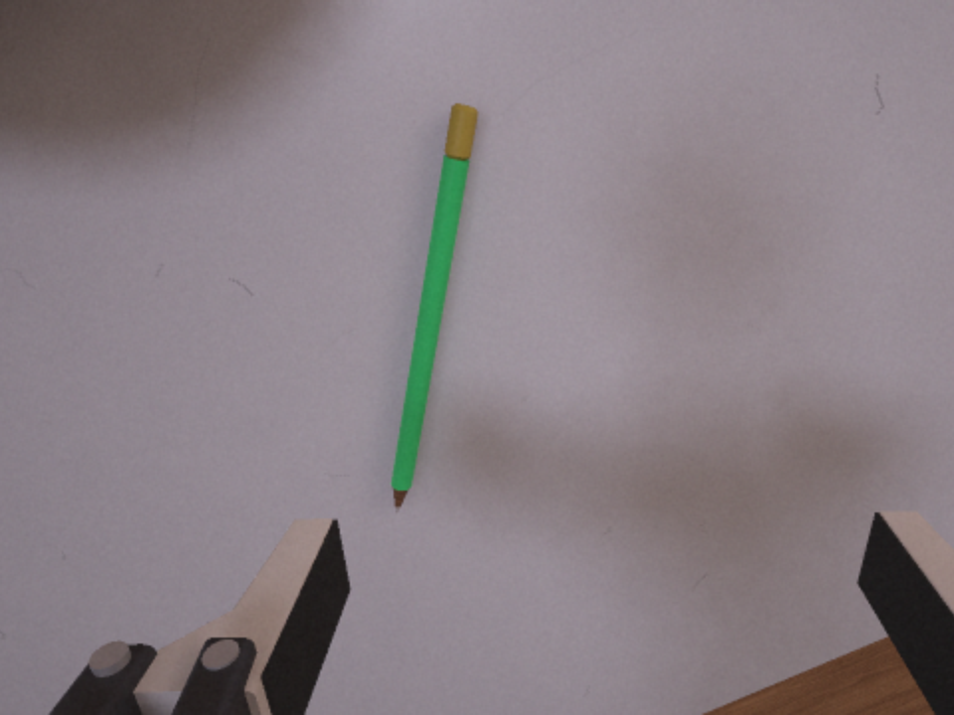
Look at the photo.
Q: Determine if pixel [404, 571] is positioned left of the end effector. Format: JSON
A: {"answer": true}
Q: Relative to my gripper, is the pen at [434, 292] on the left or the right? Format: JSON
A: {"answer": "left"}
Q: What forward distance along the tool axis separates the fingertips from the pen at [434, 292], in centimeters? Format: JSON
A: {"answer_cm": 8.7}
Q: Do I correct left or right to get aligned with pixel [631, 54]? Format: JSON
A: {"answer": "right"}
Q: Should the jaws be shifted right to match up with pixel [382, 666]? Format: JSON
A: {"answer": false}
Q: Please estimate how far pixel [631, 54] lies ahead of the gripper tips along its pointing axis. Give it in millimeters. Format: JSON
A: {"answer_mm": 95}
